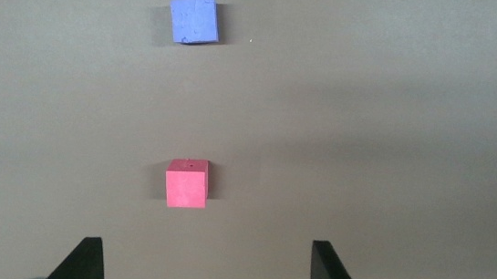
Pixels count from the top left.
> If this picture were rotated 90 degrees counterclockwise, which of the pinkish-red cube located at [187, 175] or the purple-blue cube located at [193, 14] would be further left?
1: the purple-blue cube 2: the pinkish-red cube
1
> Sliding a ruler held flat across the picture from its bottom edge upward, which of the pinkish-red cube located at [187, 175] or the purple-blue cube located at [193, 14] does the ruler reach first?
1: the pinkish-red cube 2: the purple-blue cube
1
